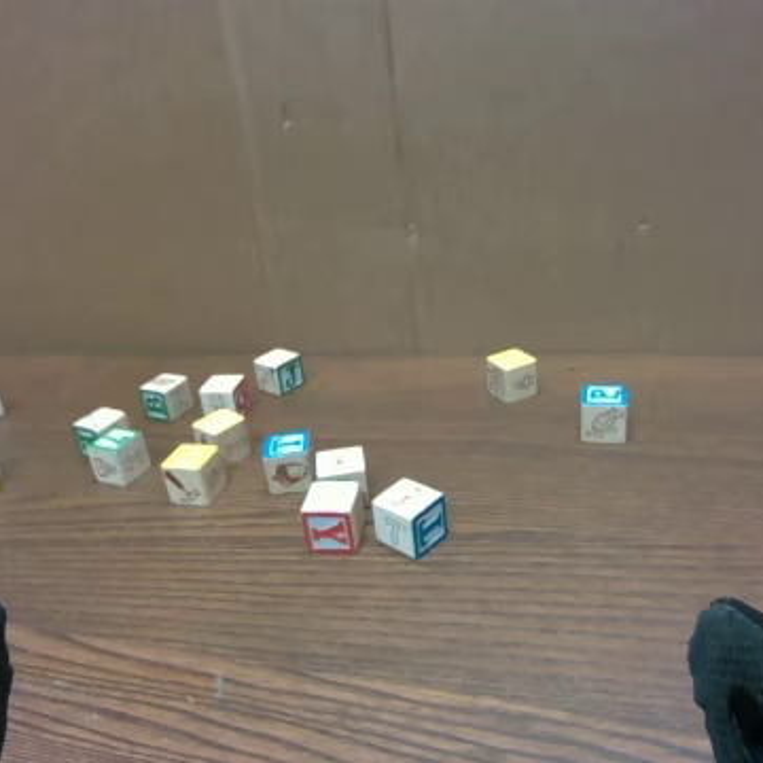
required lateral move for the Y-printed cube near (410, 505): Right
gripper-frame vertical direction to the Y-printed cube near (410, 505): Down
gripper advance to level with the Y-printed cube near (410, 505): 0.249 m
